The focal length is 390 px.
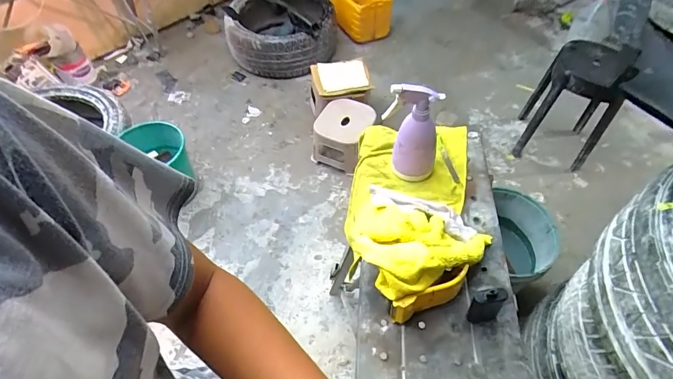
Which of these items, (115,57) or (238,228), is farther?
(115,57)

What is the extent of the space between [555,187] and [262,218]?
4.040 ft

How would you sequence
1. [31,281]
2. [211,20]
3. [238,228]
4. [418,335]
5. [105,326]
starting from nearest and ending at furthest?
[31,281]
[105,326]
[418,335]
[238,228]
[211,20]

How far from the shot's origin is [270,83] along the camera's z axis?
6.215 ft

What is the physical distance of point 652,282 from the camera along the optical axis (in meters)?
0.635

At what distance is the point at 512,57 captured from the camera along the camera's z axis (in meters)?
2.216

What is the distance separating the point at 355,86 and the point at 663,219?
124.2cm

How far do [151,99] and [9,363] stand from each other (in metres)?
1.860

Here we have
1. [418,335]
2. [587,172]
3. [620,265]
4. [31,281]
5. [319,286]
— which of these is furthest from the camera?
[587,172]

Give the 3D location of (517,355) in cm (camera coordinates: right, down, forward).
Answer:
(27.3, 25.0, 58.4)

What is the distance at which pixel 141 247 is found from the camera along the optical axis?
0.250 m

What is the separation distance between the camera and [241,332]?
1.056 ft

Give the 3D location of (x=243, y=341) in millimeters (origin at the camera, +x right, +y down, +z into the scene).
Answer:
(-77, 126, 321)

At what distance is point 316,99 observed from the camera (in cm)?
162.6

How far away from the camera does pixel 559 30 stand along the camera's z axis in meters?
2.295

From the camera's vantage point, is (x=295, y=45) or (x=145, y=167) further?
(x=295, y=45)

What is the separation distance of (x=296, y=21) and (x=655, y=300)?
1.608 m

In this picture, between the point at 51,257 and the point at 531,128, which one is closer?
the point at 51,257

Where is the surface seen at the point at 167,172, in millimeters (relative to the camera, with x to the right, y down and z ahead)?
(-129, -13, 296)

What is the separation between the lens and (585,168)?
1.635 metres

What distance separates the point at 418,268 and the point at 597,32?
220.1cm

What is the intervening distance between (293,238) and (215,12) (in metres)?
1.177

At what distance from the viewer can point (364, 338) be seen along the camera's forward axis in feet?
1.981
